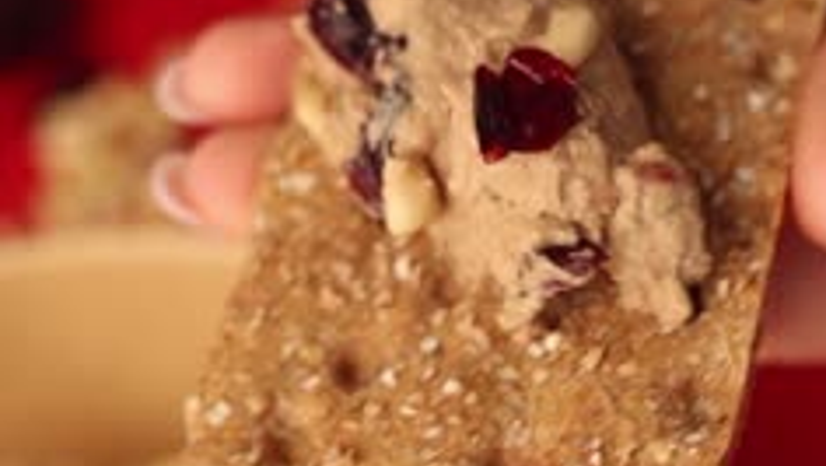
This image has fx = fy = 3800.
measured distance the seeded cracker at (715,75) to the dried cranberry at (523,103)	1.3 in.
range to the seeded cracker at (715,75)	16.8 in.
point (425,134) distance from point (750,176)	1.4 in.
